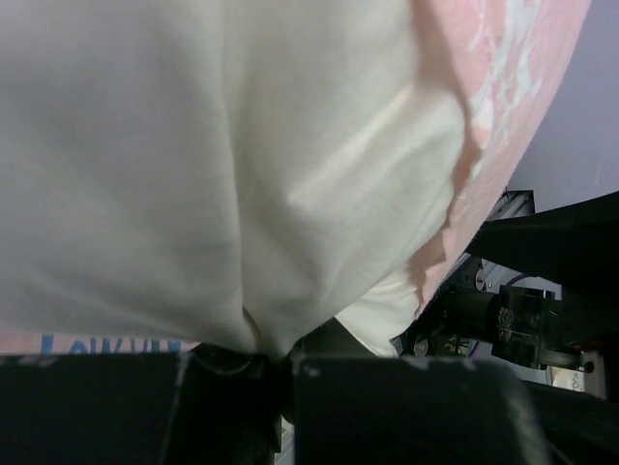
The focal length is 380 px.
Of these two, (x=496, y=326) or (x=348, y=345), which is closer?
(x=348, y=345)

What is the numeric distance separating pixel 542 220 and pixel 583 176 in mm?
513

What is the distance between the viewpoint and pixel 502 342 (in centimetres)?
41.7

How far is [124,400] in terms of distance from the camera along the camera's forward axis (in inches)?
1.21

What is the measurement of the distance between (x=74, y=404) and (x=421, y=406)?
28 mm

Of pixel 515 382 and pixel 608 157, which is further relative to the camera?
pixel 608 157

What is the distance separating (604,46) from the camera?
0.509m

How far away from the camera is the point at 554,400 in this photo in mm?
147

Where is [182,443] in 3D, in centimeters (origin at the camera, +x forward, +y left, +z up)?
(3.4, 1.1, -1.9)

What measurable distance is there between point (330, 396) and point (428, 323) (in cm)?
44.5

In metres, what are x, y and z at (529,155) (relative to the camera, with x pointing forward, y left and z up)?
(0.633, -0.378, 0.133)

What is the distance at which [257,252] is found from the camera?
85 millimetres

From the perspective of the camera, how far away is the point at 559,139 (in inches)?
23.25

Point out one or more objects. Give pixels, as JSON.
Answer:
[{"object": "plump white rectangular pillow", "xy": [145, 145]}]

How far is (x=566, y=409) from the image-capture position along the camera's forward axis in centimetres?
14.6

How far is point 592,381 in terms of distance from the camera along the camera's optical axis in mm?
190

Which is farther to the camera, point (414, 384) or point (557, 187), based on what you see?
point (557, 187)

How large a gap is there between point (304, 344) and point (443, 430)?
5.5cm
